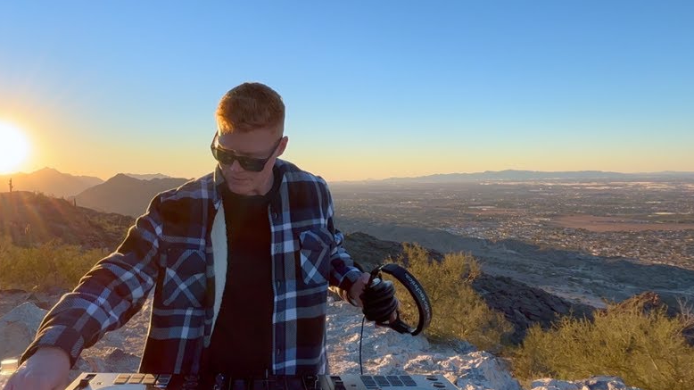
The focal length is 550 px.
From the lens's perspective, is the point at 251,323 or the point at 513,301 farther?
the point at 513,301

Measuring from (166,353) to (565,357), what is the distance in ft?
28.6

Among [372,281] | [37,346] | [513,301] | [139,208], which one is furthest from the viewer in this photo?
[139,208]

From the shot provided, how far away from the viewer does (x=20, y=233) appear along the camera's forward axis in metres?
23.5

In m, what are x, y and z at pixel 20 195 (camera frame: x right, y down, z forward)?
(-22.73, 0.12, 35.68)

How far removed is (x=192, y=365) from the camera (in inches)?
100

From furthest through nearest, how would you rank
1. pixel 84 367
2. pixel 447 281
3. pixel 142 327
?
pixel 447 281, pixel 142 327, pixel 84 367

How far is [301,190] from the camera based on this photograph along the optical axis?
2.88 m

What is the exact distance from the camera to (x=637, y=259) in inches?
1940

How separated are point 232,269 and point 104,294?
773 mm

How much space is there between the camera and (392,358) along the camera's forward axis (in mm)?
8538

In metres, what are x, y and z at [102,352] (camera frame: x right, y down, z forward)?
(-3.30, 2.11, 7.13)

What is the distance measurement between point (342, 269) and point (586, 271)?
51029 mm

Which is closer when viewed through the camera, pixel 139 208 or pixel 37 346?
pixel 37 346

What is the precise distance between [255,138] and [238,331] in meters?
0.96

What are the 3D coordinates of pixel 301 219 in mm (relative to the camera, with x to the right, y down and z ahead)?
(-242, 123, 2820)

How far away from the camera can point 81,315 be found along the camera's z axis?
1802mm

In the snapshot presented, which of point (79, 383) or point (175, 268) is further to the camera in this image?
point (175, 268)

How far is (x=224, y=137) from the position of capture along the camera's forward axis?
7.79 feet

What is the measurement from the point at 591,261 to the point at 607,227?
18299 millimetres

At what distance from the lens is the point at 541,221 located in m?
75.3

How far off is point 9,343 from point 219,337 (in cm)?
417

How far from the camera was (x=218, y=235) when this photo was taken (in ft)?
8.35
